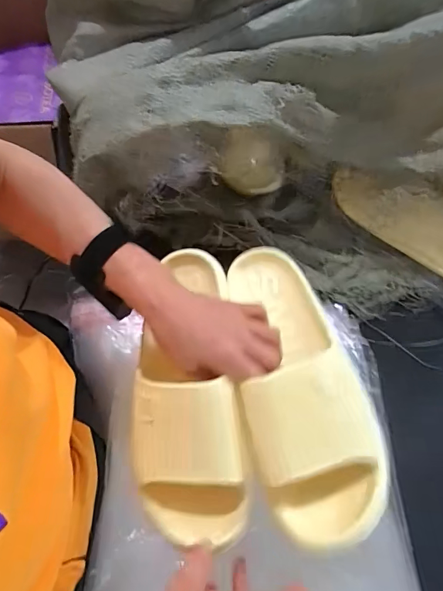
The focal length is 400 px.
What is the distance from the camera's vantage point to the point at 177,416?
1.127 ft

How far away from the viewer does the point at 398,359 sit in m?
0.574

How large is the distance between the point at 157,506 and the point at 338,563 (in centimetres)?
20.5

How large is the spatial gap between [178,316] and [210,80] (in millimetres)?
292

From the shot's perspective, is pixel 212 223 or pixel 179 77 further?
pixel 212 223

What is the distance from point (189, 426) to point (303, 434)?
0.292ft

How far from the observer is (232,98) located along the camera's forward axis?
0.429m

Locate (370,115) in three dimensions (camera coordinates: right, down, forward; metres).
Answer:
(0.187, -0.231, 0.491)

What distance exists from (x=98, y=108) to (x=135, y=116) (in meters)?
0.059

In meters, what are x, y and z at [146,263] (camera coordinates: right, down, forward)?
(-0.068, -0.031, 0.349)

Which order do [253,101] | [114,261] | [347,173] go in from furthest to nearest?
[347,173] → [253,101] → [114,261]

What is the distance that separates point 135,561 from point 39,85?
1.264 m

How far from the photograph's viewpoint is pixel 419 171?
52.1 cm

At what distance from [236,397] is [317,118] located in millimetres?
326

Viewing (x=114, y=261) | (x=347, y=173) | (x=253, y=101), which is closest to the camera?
(x=114, y=261)

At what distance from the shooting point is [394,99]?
483 millimetres

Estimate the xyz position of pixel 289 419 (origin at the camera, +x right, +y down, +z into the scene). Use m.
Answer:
(0.051, 0.092, 0.337)

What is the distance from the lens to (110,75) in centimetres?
47.0

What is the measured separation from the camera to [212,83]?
439mm

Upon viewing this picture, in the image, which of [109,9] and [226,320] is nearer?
[226,320]

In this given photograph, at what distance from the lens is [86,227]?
1.089ft

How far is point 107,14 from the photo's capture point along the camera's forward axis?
55.6 cm

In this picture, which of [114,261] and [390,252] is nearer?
[114,261]
